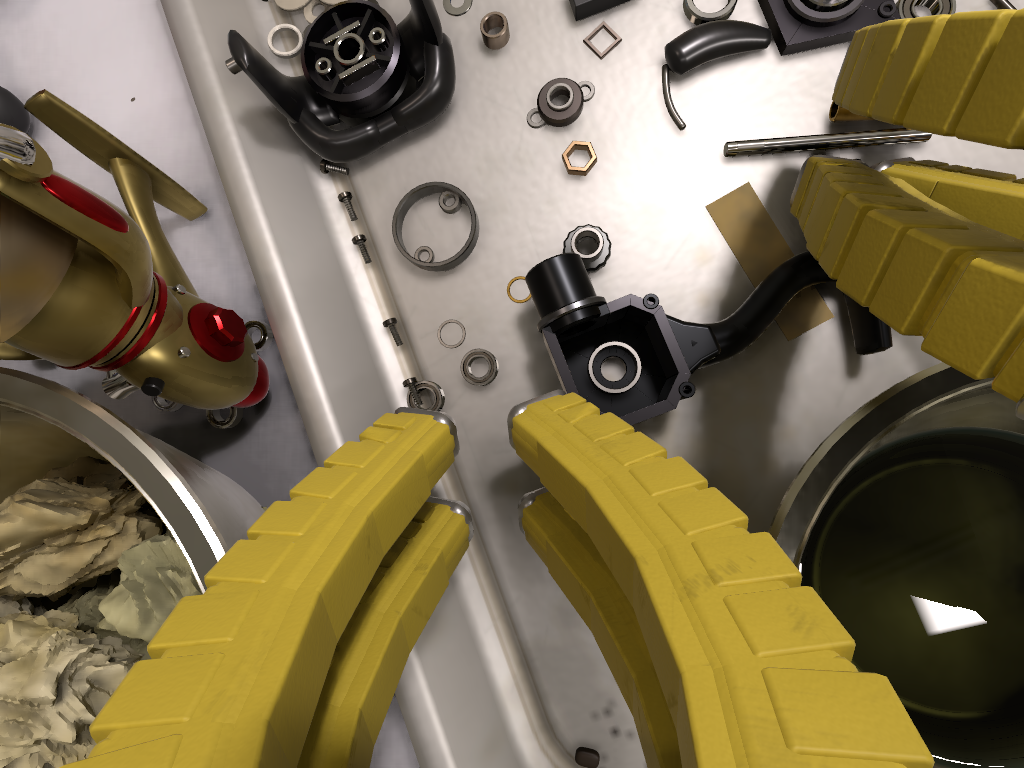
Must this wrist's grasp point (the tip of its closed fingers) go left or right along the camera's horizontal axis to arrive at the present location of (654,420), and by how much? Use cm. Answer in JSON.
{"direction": "right", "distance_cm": 5.5}

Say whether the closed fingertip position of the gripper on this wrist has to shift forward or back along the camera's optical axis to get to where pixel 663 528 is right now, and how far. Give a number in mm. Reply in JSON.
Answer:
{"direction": "back", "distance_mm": 59}

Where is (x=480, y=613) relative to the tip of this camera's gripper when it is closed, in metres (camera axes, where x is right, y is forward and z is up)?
(-0.004, 0.029, -0.054)

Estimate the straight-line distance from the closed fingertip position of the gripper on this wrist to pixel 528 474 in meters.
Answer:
0.032

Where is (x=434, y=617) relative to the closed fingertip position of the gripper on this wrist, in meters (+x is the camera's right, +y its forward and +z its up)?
(-0.019, 0.018, -0.050)

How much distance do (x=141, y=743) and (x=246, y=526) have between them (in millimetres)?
91

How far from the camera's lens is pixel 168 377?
0.487 feet

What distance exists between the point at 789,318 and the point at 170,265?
20.8 cm

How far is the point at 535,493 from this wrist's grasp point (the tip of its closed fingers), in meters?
0.015

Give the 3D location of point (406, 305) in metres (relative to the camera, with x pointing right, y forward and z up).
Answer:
(-0.039, 0.183, 0.029)

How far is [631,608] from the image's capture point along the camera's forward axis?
0.107 m

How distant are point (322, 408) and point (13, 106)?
18.9 cm

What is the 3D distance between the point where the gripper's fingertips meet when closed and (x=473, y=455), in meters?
0.033

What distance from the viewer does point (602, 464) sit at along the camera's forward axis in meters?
0.104

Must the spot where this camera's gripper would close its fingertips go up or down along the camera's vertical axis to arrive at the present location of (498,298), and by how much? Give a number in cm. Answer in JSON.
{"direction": "up", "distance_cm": 5.7}

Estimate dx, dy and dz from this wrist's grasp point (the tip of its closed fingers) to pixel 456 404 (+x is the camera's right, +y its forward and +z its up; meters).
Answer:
(-0.013, 0.034, 0.019)

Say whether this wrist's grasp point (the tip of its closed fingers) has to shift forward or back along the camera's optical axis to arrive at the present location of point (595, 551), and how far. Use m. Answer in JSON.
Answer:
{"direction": "back", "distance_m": 0.021}

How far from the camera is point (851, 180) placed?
0.383ft

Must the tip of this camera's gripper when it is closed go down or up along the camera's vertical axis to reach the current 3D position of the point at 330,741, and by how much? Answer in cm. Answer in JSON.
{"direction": "down", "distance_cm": 3.7}

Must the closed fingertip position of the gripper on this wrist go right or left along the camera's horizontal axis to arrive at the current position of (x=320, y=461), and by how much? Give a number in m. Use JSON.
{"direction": "left", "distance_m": 0.055}
